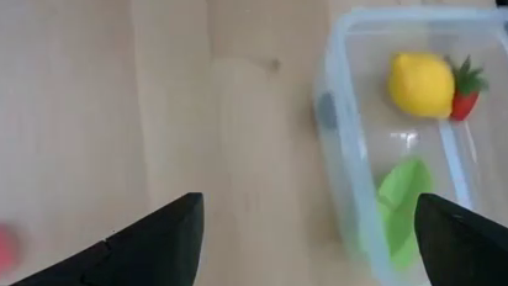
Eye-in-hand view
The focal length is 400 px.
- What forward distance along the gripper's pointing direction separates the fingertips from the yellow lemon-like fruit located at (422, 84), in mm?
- I'd say 172 millimetres.
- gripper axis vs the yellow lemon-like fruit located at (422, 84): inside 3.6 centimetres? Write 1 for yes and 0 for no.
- 0
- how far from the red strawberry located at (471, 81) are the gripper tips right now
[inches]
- About 9 inches from the red strawberry located at (471, 81).
